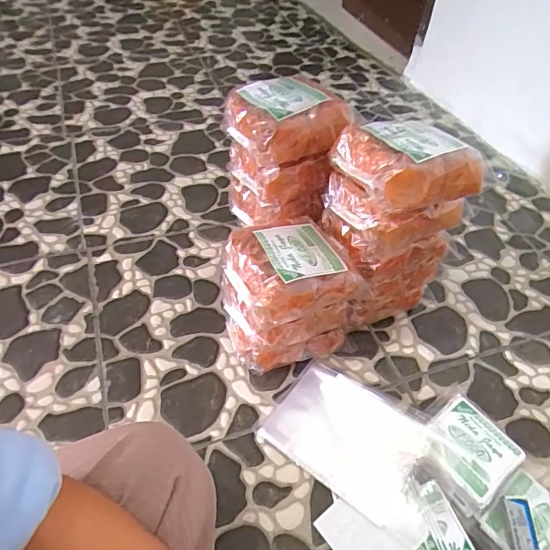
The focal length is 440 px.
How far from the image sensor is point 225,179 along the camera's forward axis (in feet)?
2.929

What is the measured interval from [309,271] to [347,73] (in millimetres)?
891

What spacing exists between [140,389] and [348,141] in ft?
1.365

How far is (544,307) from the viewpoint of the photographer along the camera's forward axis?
717 millimetres

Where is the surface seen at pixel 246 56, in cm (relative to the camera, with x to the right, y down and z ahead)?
(-7.8, -59.6, 119.7)

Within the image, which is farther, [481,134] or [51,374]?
[481,134]

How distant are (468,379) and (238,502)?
0.359 meters

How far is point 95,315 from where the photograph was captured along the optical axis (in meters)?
0.660

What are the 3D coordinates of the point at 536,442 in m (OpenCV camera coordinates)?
(0.339, 0.217, 0.569)

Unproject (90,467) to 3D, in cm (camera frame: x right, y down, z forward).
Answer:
(-15.0, 15.6, 35.4)

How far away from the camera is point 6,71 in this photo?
39.83 inches

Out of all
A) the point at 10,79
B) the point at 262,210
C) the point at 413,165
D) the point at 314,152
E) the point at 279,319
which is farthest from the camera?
the point at 10,79

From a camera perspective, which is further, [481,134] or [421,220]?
[481,134]

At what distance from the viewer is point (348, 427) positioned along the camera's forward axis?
1.840ft

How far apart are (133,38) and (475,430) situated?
118.3cm

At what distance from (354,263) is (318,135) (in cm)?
16.8

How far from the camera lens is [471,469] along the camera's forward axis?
1.650 ft

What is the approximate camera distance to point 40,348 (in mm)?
615

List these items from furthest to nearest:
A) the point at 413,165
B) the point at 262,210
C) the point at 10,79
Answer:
1. the point at 10,79
2. the point at 262,210
3. the point at 413,165

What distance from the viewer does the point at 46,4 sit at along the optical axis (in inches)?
44.87

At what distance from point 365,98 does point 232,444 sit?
925 millimetres

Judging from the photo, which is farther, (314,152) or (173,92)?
(173,92)

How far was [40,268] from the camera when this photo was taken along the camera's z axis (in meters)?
0.705
